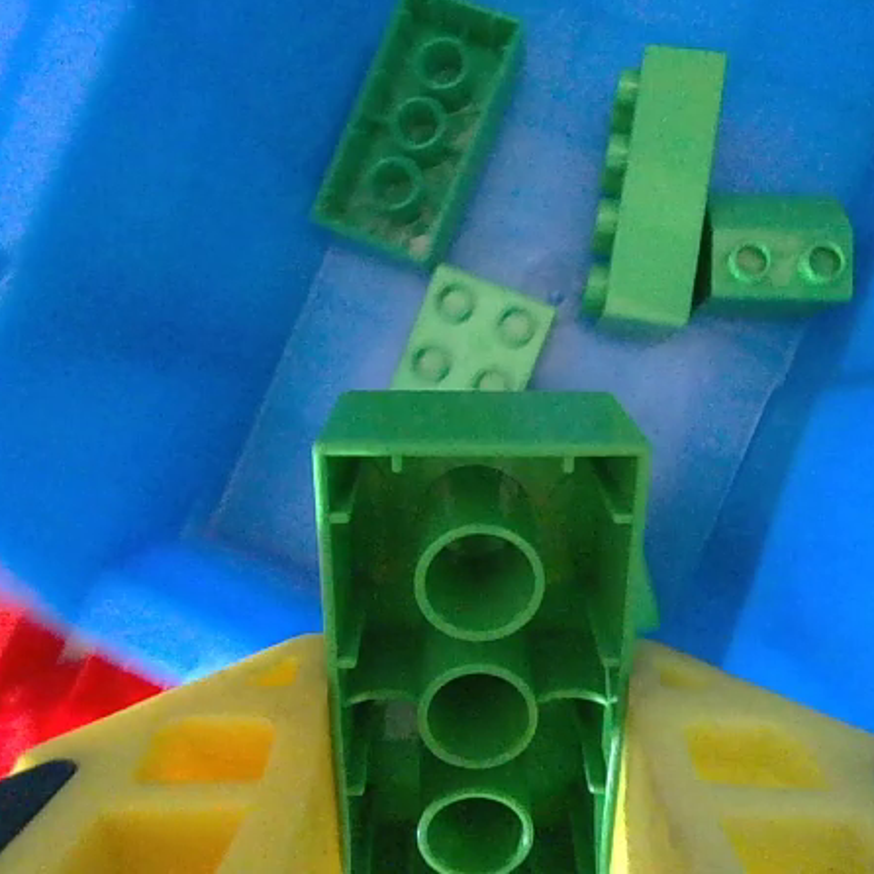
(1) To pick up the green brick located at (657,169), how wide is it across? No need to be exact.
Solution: 25 mm
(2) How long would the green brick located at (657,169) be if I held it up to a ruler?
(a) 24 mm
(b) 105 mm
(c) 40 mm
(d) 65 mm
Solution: (d)
